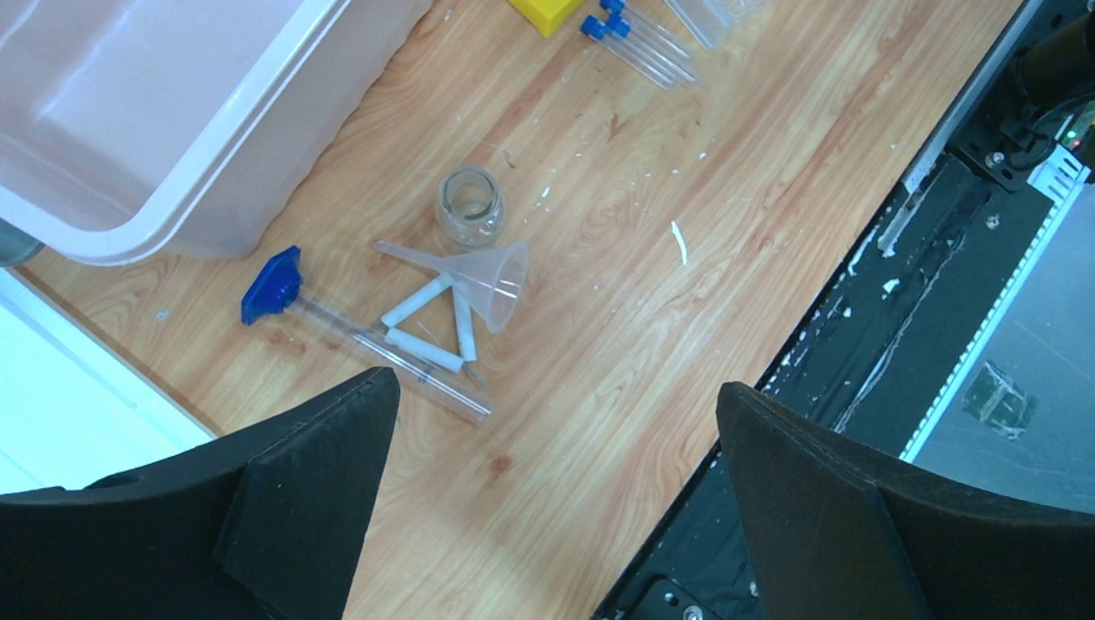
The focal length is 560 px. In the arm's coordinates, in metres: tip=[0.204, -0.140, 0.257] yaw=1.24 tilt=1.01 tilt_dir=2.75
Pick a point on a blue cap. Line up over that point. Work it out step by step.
Blue cap: pixel (275, 287)
Where the gripper would land: (520, 387)
Offset right in the image: about -0.154 m
Offset up in the image: about 0.056 m
Image right, in the arm's axes = (cos(yaw), sin(yaw)) = (cos(1.24), sin(1.24)) = (0.325, 0.946)
Image up, in the arm's axes = (-sin(yaw), cos(yaw)) = (-0.946, 0.325)
Move = offset right * image right + offset up * image up = -0.154 * (0.325, 0.946) + 0.056 * (-0.946, 0.325) = (-0.103, -0.127) m
Goal = tip + move = (0.204, -0.140) + (-0.103, -0.127) = (0.101, -0.267) m
Distance to move = sqrt((-0.103)^2 + (-0.127)^2) = 0.164 m
Already lined up (within 0.02 m)? 0.164 >= 0.02, so no
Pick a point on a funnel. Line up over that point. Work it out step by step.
Funnel: pixel (488, 271)
Where the gripper would land: (520, 387)
Offset right in the image: about -0.024 m
Offset up in the image: about 0.074 m
Image right, in the arm's axes = (cos(yaw), sin(yaw)) = (cos(1.24), sin(1.24)) = (0.325, 0.946)
Image up, in the arm's axes = (-sin(yaw), cos(yaw)) = (-0.946, 0.325)
Move = offset right * image right + offset up * image up = -0.024 * (0.325, 0.946) + 0.074 * (-0.946, 0.325) = (-0.078, 0.001) m
Goal = tip + move = (0.204, -0.140) + (-0.078, 0.001) = (0.126, -0.139) m
Distance to move = sqrt((-0.078)^2 + 0.001^2) = 0.078 m
Already lined up (within 0.02 m)? 0.078 >= 0.02, so no
